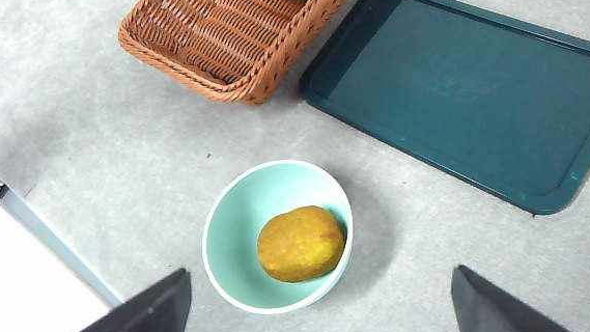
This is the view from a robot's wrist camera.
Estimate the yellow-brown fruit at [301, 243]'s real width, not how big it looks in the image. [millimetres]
68 millimetres
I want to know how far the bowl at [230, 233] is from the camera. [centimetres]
38.3 centimetres
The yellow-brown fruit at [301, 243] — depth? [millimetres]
353 millimetres
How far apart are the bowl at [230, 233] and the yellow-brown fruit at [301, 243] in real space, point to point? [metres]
0.066 metres
